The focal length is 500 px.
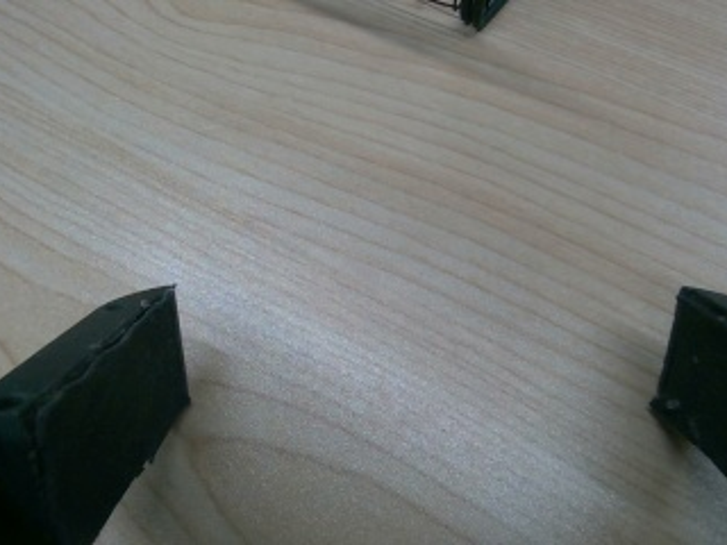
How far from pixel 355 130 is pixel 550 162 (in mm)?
51

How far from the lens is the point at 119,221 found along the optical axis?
11.9cm

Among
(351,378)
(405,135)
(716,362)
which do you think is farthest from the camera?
(405,135)

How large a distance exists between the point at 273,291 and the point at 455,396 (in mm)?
45

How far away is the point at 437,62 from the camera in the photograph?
14.1cm

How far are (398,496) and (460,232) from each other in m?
0.06

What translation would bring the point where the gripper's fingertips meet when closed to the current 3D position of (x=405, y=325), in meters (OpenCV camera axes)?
(-0.003, 0.005, -0.006)

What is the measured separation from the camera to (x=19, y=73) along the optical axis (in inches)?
5.54

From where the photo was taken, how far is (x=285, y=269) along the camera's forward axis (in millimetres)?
113

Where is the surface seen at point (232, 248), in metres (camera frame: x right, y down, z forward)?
(-0.030, -0.006, 0.116)

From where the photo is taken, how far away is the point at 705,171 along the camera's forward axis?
123mm

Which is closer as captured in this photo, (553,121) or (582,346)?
(582,346)

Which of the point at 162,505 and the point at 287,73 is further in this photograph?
the point at 287,73

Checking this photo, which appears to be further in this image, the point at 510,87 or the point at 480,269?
the point at 510,87

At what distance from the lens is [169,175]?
12.5cm

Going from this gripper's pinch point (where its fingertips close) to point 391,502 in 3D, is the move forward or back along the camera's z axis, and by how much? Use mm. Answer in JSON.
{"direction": "back", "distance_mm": 21}

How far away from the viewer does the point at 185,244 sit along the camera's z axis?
116mm

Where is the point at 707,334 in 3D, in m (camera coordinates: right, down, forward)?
(0.052, 0.010, 0.073)

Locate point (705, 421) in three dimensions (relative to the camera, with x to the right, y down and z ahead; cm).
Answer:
(5.3, 2.3, 7.5)

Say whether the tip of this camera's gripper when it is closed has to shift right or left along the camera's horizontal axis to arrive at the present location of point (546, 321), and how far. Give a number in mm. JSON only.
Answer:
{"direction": "right", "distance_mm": 28}

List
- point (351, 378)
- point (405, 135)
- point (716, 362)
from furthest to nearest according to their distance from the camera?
point (405, 135) → point (351, 378) → point (716, 362)

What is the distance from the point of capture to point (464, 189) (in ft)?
0.40

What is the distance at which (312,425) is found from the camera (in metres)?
0.10

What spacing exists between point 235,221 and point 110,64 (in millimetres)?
67

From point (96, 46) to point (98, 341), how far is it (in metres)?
0.12

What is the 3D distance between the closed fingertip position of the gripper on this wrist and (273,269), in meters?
0.03

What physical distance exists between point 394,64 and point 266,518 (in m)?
0.12
